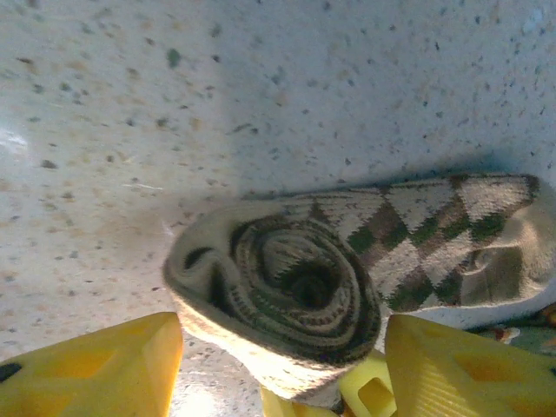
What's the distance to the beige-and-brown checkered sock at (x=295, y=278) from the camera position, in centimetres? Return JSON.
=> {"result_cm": 9.5}
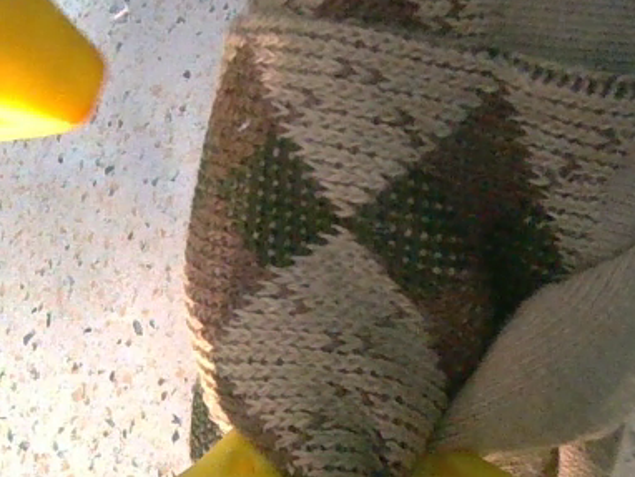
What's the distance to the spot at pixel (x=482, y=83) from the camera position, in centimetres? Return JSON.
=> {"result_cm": 7.7}
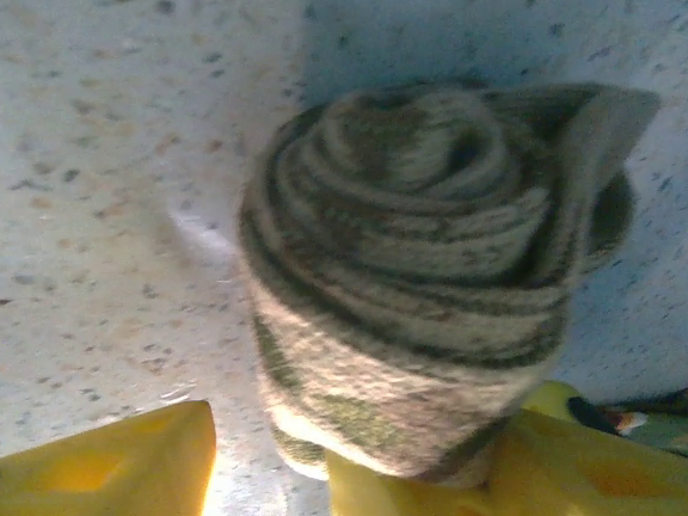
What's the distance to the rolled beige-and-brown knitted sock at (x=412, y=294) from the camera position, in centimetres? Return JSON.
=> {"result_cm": 5.9}
